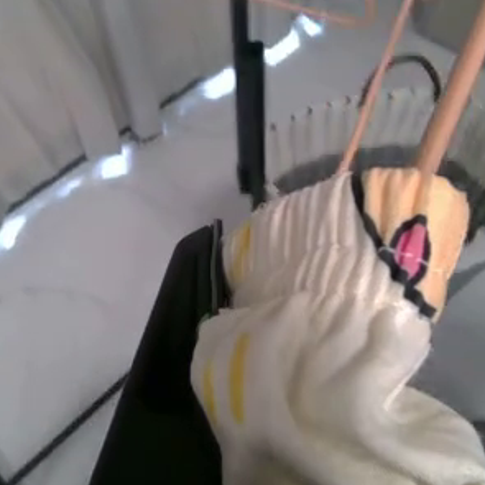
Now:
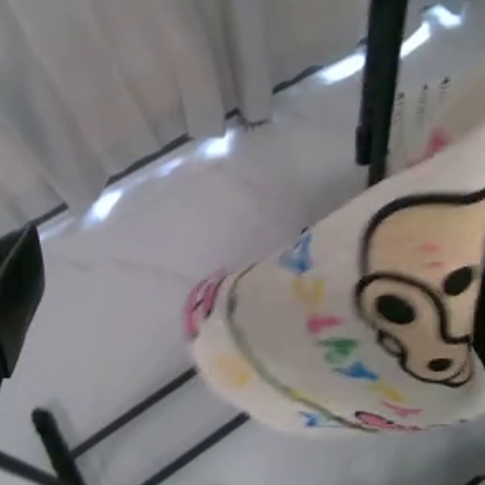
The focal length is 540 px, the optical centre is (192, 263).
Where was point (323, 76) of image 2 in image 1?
[205, 89]
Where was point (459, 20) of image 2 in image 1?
[320, 30]
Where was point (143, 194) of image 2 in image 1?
[46, 217]
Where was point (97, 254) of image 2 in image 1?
[6, 283]
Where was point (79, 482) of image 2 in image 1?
out of view
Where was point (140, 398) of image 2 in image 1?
[67, 420]
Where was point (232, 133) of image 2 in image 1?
[127, 150]
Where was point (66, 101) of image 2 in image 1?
out of view
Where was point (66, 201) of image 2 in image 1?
out of view
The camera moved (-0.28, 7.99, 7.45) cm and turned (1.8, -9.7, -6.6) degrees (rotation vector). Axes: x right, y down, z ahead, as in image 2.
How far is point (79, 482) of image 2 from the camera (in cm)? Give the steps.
In image 1: out of view, so can't triangulate
Depth by eye ≈ 109.3 cm
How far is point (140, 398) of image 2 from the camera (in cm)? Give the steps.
In image 1: (67, 420)
Lens distortion: small
Without the rotation = (67, 420) rotated by (-1.8, 9.7, 6.6) degrees = (142, 424)
Parallax in y = 424 - 398 = 26 px
Pixels from centre = 424 - 263 = 161 px
Depth = (focal length * move down - pixels from centre * move ahead) / parallax = (540 * 7.99 - 161 * 7.45) / 26 = (4314.6 - 1199.45) / 26 = 3115.15 / 26 = 119.8 cm
